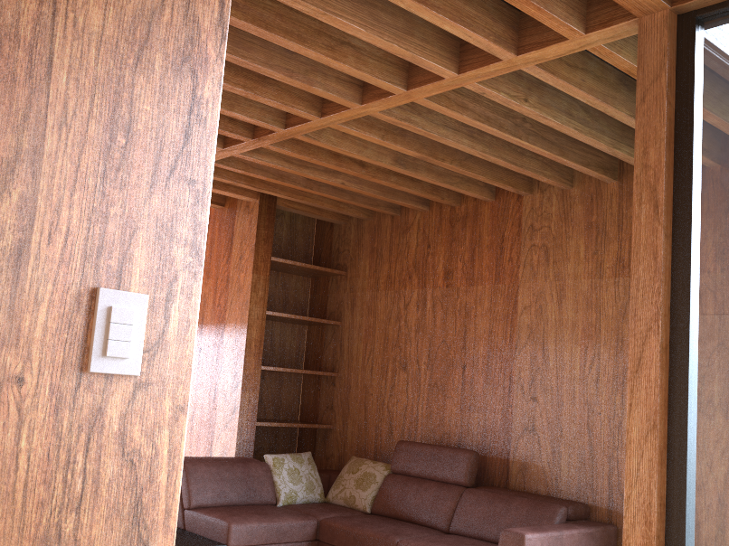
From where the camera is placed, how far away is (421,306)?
539 centimetres

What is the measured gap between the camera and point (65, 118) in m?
1.16

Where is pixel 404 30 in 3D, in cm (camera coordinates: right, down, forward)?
(15, -89, 295)

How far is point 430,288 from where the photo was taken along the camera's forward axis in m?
5.36

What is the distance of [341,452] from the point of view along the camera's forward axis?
575 centimetres

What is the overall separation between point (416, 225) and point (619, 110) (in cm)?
228

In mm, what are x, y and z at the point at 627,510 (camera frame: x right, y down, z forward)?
(766, 693, 2362)

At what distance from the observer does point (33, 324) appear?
1.11 metres

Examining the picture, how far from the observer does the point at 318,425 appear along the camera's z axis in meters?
5.75

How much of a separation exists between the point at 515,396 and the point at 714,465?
244cm

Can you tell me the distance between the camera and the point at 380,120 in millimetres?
4022

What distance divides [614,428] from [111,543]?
352 cm

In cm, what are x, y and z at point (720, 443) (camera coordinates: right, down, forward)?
(100, 48, 228)

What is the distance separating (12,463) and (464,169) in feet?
11.9

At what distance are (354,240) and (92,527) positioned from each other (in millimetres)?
4899

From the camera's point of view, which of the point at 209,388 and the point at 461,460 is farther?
the point at 209,388

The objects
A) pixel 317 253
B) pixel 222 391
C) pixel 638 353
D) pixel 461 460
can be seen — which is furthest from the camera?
pixel 317 253

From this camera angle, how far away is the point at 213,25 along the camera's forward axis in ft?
4.41

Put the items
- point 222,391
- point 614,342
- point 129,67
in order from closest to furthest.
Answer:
point 129,67 < point 614,342 < point 222,391

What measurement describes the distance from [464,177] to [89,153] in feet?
12.6

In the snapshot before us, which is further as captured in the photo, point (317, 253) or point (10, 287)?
point (317, 253)

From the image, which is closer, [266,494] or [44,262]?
[44,262]

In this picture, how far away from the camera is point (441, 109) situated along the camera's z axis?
3532mm
